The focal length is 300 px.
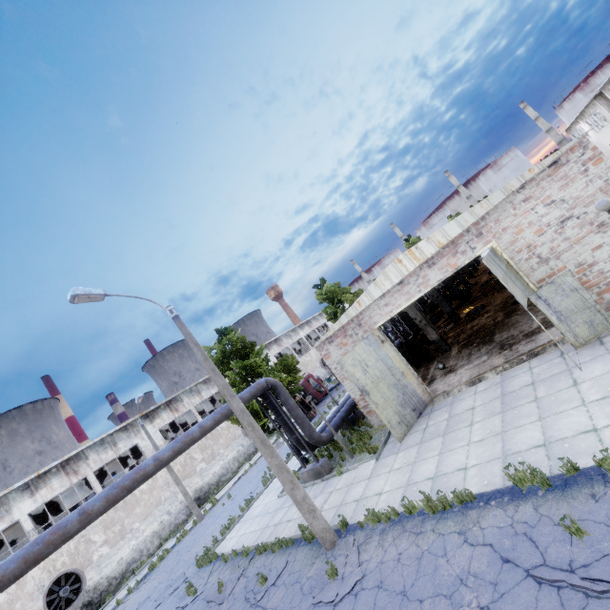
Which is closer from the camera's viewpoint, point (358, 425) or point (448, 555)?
point (448, 555)

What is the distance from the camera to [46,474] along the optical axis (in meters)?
22.4

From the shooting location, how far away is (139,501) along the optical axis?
24.8 metres

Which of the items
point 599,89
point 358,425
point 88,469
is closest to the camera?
point 358,425

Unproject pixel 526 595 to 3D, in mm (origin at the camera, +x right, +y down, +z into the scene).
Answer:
(3340, 4375, 4598)

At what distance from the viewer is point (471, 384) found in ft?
39.7

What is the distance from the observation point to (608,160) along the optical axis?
8.73 metres

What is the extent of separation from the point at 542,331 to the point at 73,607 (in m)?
30.8

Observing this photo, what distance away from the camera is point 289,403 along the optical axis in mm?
15109

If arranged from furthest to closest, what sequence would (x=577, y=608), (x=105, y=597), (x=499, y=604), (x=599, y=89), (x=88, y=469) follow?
(x=599, y=89) → (x=88, y=469) → (x=105, y=597) → (x=499, y=604) → (x=577, y=608)

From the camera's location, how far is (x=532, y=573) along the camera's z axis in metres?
4.78

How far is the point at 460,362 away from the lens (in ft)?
48.8

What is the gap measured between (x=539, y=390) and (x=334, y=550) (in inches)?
296

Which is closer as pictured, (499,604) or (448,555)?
(499,604)

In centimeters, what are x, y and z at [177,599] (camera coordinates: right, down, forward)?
(-552, 1275, 1323)

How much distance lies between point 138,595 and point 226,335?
15.7 meters

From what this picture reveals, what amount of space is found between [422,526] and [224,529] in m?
13.4

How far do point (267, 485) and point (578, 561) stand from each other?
1741 cm

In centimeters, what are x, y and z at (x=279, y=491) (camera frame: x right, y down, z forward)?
(-138, 1018, 1666)

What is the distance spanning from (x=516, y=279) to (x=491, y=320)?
8.78 meters

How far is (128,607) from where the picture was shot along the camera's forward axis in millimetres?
16734

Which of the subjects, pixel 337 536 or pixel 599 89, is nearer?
pixel 337 536

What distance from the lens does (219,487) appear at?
28.5 metres
